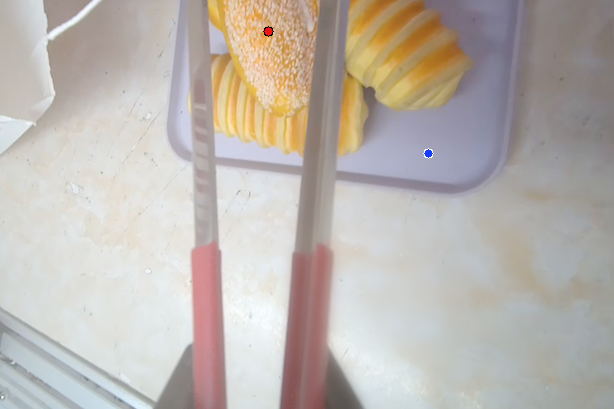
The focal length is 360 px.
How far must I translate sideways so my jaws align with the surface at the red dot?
Right by 10 mm.
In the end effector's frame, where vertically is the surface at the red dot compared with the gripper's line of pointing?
Up by 59 mm.
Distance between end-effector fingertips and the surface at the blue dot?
212 mm.
